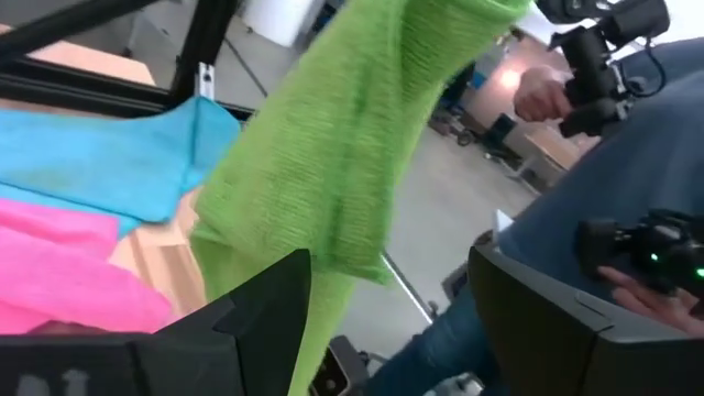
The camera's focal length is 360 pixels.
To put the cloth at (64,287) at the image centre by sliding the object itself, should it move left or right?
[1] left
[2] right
[2]
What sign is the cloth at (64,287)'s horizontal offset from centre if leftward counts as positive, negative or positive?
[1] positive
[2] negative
[1]
